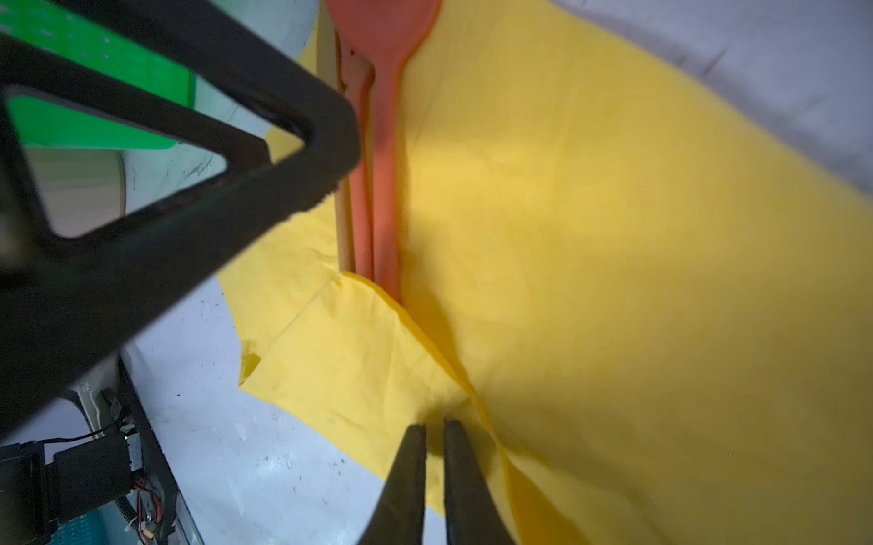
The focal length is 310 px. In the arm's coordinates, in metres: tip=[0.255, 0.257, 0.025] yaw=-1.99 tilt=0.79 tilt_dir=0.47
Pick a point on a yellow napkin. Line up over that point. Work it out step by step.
Yellow napkin: at (634, 322)
Spot straight below the gripper: (434, 433)
Error right in the picture ≈ 0.053 m
Error up in the picture ≈ 0.039 m
Picture right, in the arm's axes = (cos(yaw), sin(yaw)) = (cos(-1.99), sin(-1.99)) = (-0.407, -0.913)
Picture up, in the arm's axes = (-sin(yaw), cos(yaw)) = (0.913, -0.407)
Move = error right * picture right + error up * picture up = 0.053 * (-0.407, -0.913) + 0.039 * (0.913, -0.407) = (0.014, -0.064) m
Target = tip + move = (0.255, 0.257) + (0.014, -0.064) = (0.269, 0.193) m
Distance to move = sqrt(0.014^2 + (-0.064)^2) = 0.066 m
Lined up before moving (within 0.02 m)? 0.066 >= 0.02, so no
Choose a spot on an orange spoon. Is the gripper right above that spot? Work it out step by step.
Orange spoon: at (386, 27)
Spot straight below the gripper: (434, 433)
Error right in the picture ≈ -0.012 m
Error up in the picture ≈ 0.121 m
Picture right, in the arm's axes = (cos(yaw), sin(yaw)) = (cos(-1.99), sin(-1.99)) = (-0.407, -0.913)
Picture up, in the arm's axes = (-sin(yaw), cos(yaw)) = (0.913, -0.407)
Move = error right * picture right + error up * picture up = -0.012 * (-0.407, -0.913) + 0.121 * (0.913, -0.407) = (0.115, -0.038) m
Target = tip + move = (0.255, 0.257) + (0.115, -0.038) = (0.370, 0.219) m
Distance to move = sqrt(0.115^2 + (-0.038)^2) = 0.121 m
Lined up (within 0.02 m)? 0.121 >= 0.02, so no
